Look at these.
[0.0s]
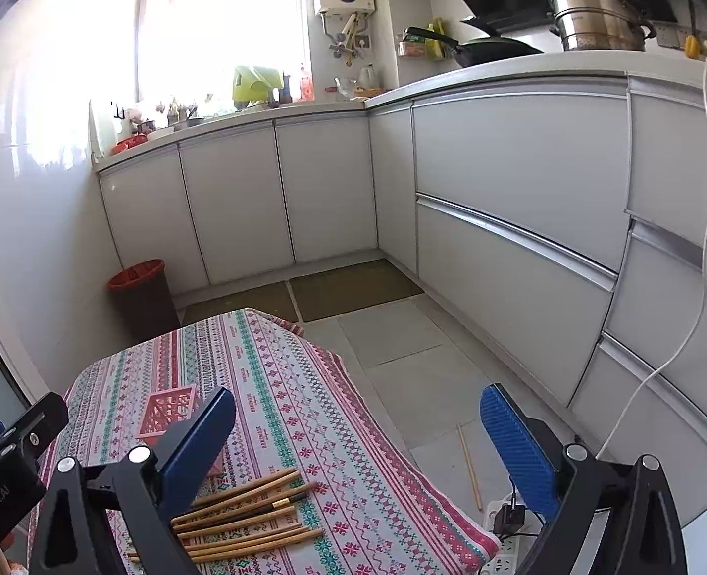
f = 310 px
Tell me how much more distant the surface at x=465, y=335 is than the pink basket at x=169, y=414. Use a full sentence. How much farther the surface at x=465, y=335 is than the pink basket at x=169, y=414 from the camera: 65.1 centimeters.
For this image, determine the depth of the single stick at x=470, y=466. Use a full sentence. Along the camera's viewing axis, the single stick at x=470, y=466 is 53.7 centimeters out.
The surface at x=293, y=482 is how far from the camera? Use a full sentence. The distance from the camera to the surface at x=293, y=482 is 30.7 centimeters.
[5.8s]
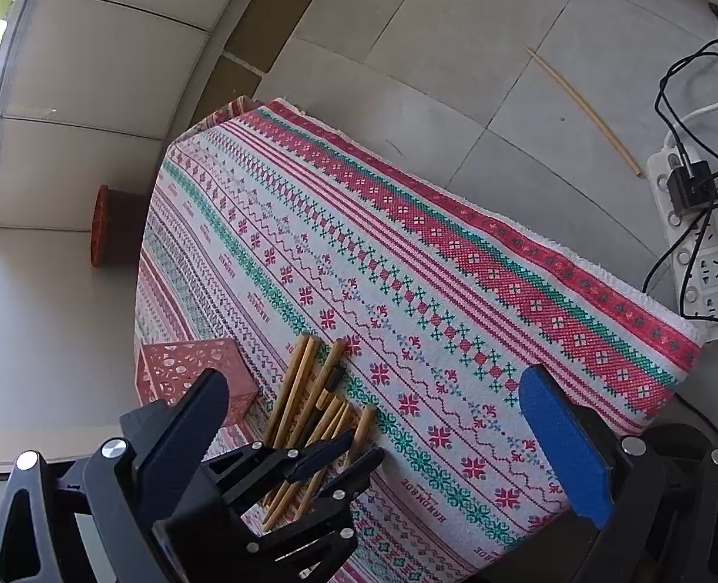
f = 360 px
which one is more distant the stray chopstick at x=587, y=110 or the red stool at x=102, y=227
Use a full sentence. Given the stray chopstick at x=587, y=110 and the red stool at x=102, y=227, the farther one from the lens is the red stool.
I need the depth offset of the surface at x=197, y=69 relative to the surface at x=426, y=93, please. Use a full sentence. The distance from the camera to the surface at x=197, y=69 exceeds that to the surface at x=426, y=93 by 45.3 centimeters.
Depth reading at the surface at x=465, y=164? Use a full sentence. The z-distance from the camera to the surface at x=465, y=164 is 46.7 centimeters.
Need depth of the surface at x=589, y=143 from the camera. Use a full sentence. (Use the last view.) The estimated depth of the surface at x=589, y=143 from the camera is 34.9 centimeters.
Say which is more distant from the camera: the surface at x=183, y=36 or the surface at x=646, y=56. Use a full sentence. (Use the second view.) Depth comparison of the surface at x=183, y=36 and the surface at x=646, y=56: the farther is the surface at x=183, y=36.
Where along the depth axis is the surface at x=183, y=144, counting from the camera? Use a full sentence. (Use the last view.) The camera is separated from the surface at x=183, y=144 by 45.5 centimeters.
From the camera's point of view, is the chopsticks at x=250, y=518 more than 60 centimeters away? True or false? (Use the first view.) false
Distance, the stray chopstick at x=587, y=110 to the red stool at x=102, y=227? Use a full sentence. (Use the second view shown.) Going straight from the stray chopstick at x=587, y=110 to the red stool at x=102, y=227 covers 115.9 centimeters.
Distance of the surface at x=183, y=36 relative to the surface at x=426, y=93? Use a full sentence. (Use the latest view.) The actual distance between the surface at x=426, y=93 and the surface at x=183, y=36 is close to 88.6 centimeters.
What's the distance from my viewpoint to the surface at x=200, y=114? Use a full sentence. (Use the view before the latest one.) From where the picture was taken, the surface at x=200, y=114 is about 141.8 centimeters away.
